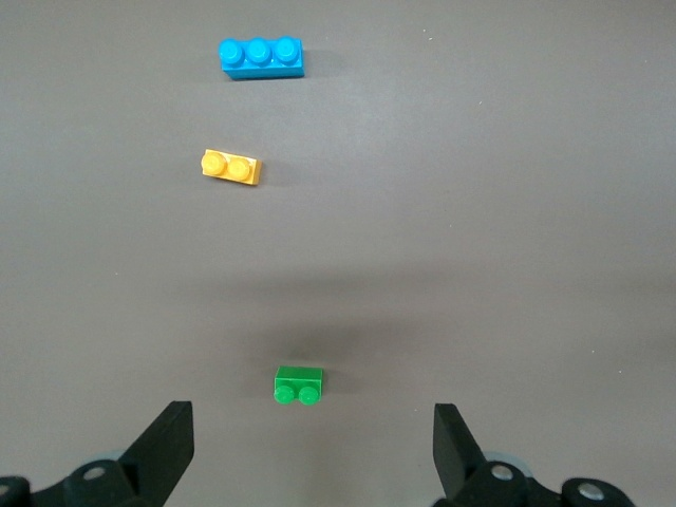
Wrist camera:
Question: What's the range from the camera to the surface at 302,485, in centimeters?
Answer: About 61.9 centimeters.

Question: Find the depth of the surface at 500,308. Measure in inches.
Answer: About 22.5 inches.

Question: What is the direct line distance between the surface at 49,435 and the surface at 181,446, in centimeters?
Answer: About 62.3 centimeters.

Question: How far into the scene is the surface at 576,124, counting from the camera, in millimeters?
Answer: About 527 millimeters.

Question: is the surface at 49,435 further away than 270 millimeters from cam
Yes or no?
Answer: Yes.

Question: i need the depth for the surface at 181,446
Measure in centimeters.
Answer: About 14.2 centimeters.

